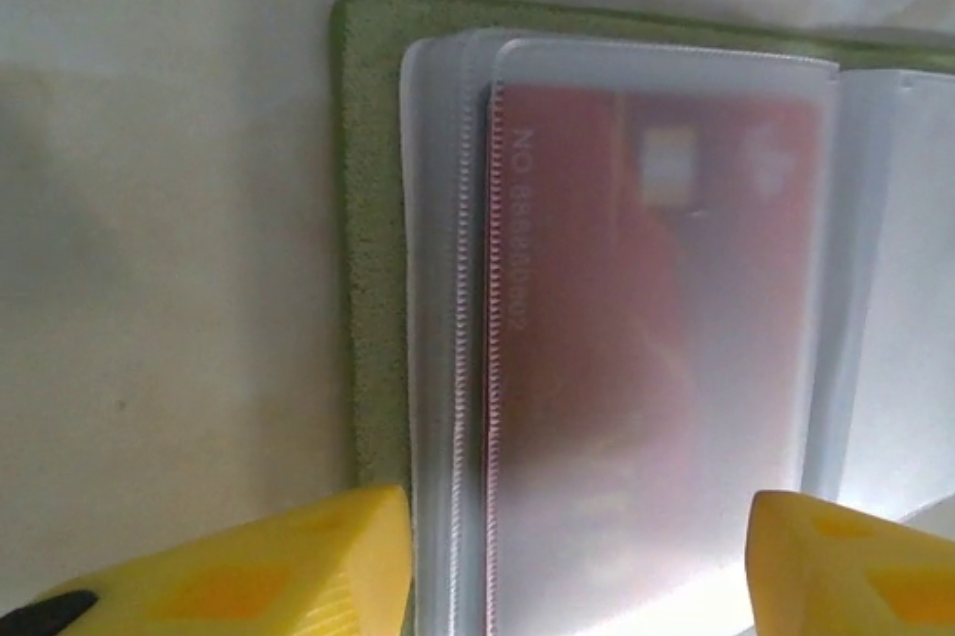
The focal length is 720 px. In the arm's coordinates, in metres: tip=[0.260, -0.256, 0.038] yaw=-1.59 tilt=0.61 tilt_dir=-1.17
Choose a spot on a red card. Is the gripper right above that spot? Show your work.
Red card: at (641, 368)
Where the gripper would land: (531, 481)
Offset right in the image ≈ 0.018 m
Offset up in the image ≈ 0.014 m
Image right, in the arm's axes = (cos(yaw), sin(yaw)) = (cos(-1.59), sin(-1.59)) = (-0.019, -1.000)
Image up, in the arm's axes = (-sin(yaw), cos(yaw)) = (1.000, -0.019)
Move = offset right × image right + offset up × image up = 0.018 × (-0.019, -1.000) + 0.014 × (1.000, -0.019) = (0.014, -0.018) m
Target = tip + move = (0.260, -0.256) + (0.014, -0.018) = (0.274, -0.274) m
Distance to move = √(0.014² + (-0.018)²) = 0.023 m
Lined up (within 0.02 m)? 0.023 ≥ 0.02, so no
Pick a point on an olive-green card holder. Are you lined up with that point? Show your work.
Olive-green card holder: at (372, 275)
Where the gripper would land: (531, 481)
Offset right in the image ≈ -0.019 m
Offset up in the image ≈ 0.032 m
Image right, in the arm's axes = (cos(yaw), sin(yaw)) = (cos(-1.59), sin(-1.59)) = (-0.019, -1.000)
Image up, in the arm's axes = (-sin(yaw), cos(yaw)) = (1.000, -0.019)
Move = offset right × image right + offset up × image up = -0.019 × (-0.019, -1.000) + 0.032 × (1.000, -0.019) = (0.032, 0.018) m
Target = tip + move = (0.260, -0.256) + (0.032, 0.018) = (0.292, -0.238) m
Distance to move = √(0.032² + 0.018²) = 0.037 m
Lined up (within 0.02 m)? 0.037 ≥ 0.02, so no
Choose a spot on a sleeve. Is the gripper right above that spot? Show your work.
Sleeve: at (906, 331)
Where the gripper would land: (531, 481)
Offset right in the image ≈ 0.088 m
Offset up in the image ≈ 0.008 m
Image right, in the arm's axes = (cos(yaw), sin(yaw)) = (cos(-1.59), sin(-1.59)) = (-0.019, -1.000)
Image up, in the arm's axes = (-sin(yaw), cos(yaw)) = (1.000, -0.019)
Move = offset right × image right + offset up × image up = 0.088 × (-0.019, -1.000) + 0.008 × (1.000, -0.019) = (0.006, -0.088) m
Target = tip + move = (0.260, -0.256) + (0.006, -0.088) = (0.266, -0.344) m
Distance to move = √(0.006² + (-0.088)²) = 0.088 m
Lined up (within 0.02 m)? 0.088 ≥ 0.02, so no
